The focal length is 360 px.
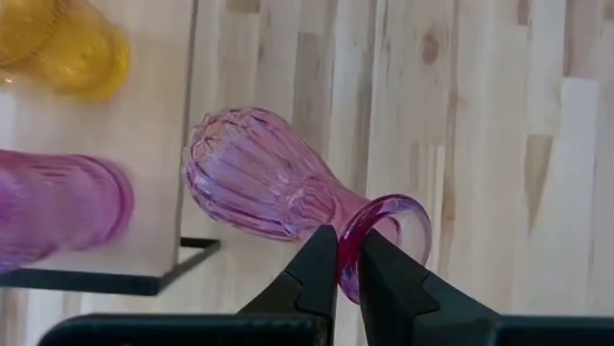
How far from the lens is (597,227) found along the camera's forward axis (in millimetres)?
406

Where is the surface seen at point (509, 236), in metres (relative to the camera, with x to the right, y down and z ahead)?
(0.234, 0.073, 0.405)

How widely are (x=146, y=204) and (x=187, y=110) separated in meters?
0.074

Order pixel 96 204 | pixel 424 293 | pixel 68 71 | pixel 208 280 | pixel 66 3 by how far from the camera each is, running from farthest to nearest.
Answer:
pixel 208 280 → pixel 96 204 → pixel 68 71 → pixel 66 3 → pixel 424 293

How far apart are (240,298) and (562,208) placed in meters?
0.384

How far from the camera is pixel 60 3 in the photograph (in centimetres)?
19.0

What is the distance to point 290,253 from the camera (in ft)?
1.322

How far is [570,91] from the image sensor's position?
0.412 m

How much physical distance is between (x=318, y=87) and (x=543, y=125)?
26.5 centimetres

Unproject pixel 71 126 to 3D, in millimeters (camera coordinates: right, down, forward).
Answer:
(-168, -33, 261)

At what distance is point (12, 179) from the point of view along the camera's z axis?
0.743ft

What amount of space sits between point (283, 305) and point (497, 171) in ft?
1.358

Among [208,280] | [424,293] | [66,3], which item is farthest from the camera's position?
[208,280]

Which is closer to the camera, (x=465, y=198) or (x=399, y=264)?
(x=399, y=264)

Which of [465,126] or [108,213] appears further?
[465,126]

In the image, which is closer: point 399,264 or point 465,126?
point 399,264

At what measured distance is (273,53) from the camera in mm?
412

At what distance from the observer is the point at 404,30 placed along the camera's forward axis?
41.3cm

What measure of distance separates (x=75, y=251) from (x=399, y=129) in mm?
328

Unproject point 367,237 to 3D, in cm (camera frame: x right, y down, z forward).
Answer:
(1.6, 1.7, 9.5)

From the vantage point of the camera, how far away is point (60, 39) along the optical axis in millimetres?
196

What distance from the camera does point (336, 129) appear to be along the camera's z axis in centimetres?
40.9

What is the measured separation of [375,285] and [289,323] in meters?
0.046
